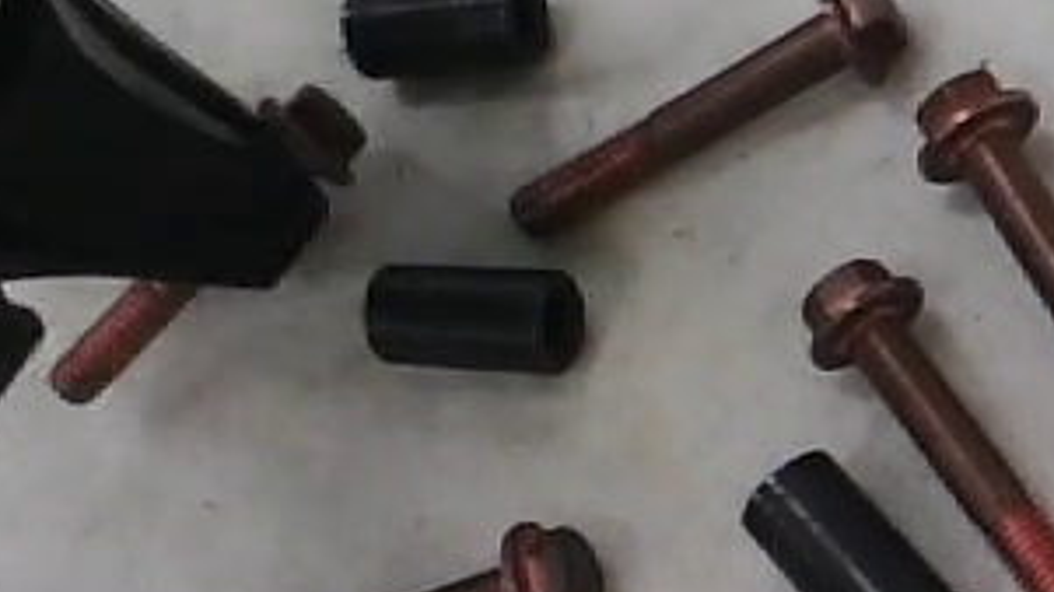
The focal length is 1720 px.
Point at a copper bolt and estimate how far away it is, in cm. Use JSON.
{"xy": [859, 33], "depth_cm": 27.2}
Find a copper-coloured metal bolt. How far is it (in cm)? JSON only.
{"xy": [859, 313], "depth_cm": 26.1}
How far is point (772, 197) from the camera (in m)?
0.292
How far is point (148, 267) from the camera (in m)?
0.268
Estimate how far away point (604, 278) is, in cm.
29.9
